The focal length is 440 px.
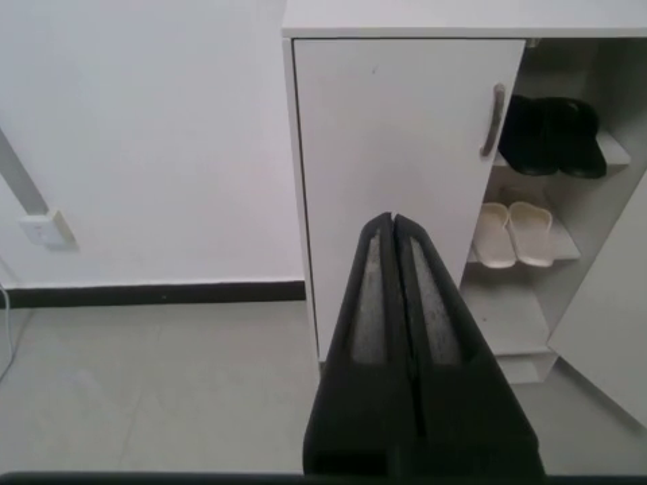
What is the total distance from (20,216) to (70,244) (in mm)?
121

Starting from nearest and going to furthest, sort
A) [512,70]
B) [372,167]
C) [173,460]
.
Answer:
[512,70]
[372,167]
[173,460]

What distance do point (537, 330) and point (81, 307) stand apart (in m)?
1.226

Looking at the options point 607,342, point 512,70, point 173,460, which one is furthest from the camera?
point 173,460

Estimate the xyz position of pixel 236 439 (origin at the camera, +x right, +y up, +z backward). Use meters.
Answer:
(-0.198, -0.454, -1.024)

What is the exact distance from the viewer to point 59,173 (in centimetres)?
100.2

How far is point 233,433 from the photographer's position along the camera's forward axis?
1034 millimetres

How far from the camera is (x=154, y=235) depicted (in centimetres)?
112.6

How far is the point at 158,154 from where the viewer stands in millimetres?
967

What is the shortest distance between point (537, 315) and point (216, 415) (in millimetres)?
811

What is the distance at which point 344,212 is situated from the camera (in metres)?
0.667

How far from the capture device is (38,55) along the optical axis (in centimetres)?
83.2

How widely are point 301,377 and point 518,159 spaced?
744 millimetres

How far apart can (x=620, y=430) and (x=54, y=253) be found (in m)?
1.472

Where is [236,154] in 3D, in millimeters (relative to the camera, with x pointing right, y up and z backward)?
(-184, 188, -962)

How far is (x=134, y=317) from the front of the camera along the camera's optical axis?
126.5 centimetres

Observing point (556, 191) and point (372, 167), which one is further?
point (556, 191)

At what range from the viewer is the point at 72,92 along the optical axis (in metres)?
0.875

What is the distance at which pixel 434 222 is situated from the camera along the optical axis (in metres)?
0.687

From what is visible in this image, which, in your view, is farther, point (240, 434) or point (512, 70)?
point (240, 434)

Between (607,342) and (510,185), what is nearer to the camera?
(607,342)

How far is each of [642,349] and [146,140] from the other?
1057 millimetres

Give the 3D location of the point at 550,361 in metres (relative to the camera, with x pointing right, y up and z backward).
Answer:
(0.540, -0.284, -1.005)
